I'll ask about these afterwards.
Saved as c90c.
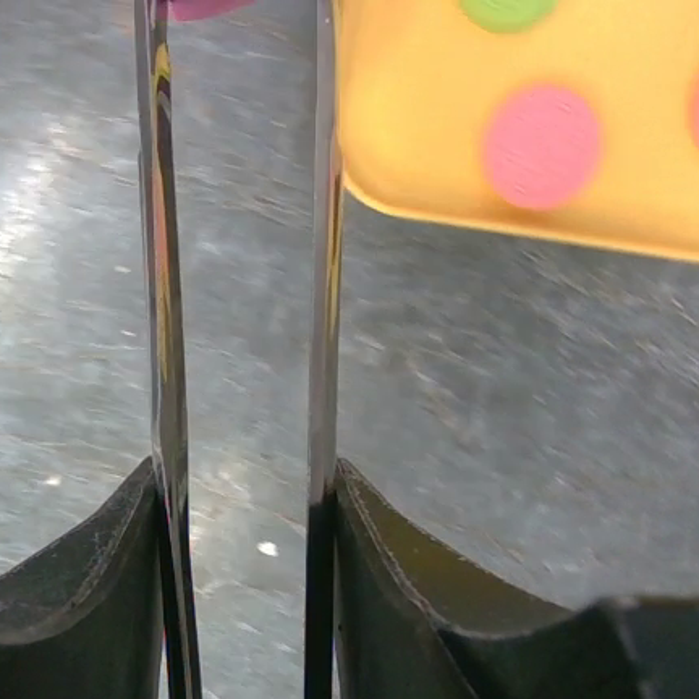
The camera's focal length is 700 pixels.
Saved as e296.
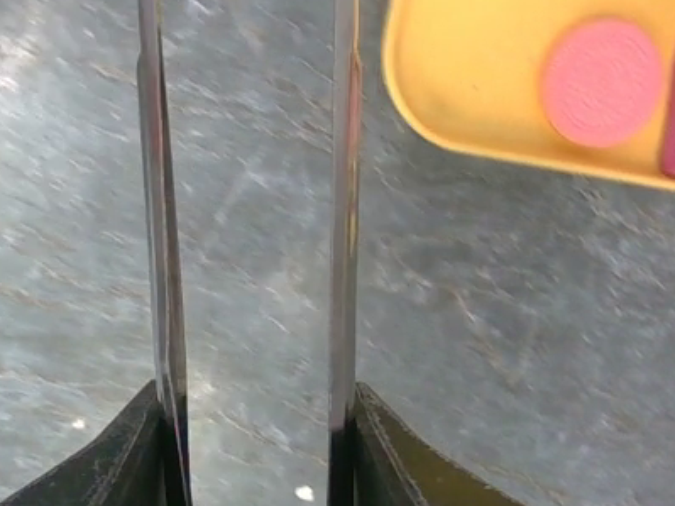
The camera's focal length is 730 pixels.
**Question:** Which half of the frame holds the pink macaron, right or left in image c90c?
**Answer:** right

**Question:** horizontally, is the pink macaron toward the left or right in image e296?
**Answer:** right

